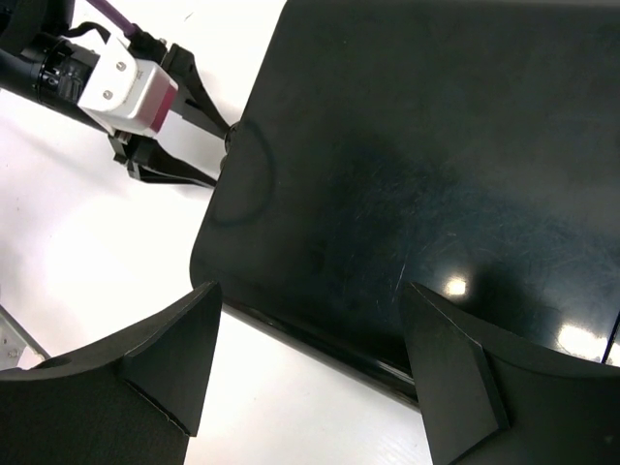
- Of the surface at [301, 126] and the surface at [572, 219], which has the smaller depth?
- The surface at [572, 219].
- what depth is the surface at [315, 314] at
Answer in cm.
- 16.7 cm.
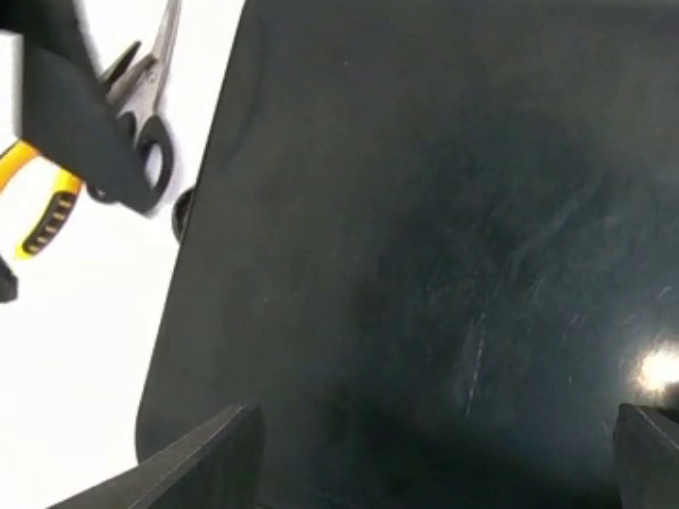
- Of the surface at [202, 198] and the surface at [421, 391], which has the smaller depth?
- The surface at [421, 391].
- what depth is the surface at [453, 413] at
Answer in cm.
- 19.2 cm.
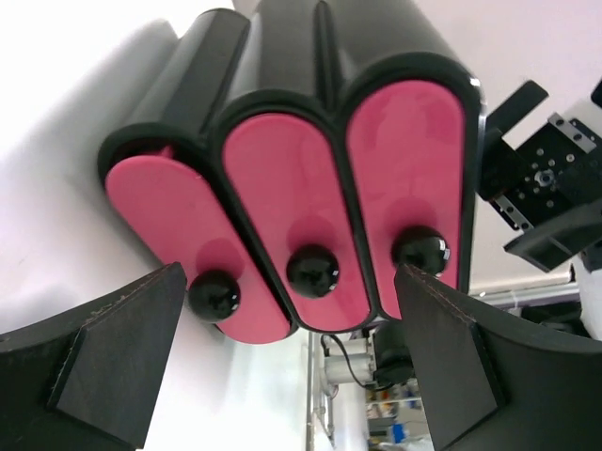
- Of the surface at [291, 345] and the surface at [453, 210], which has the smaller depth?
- The surface at [453, 210].
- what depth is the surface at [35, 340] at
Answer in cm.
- 7.3 cm.
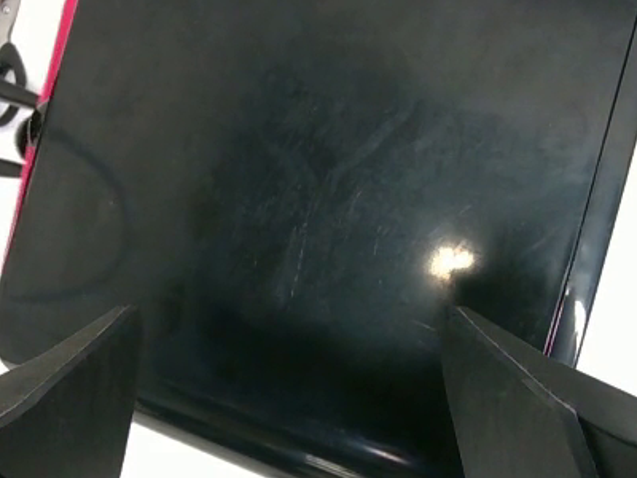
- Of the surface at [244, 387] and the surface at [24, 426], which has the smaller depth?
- The surface at [24, 426].
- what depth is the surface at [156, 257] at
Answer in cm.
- 20.1 cm.
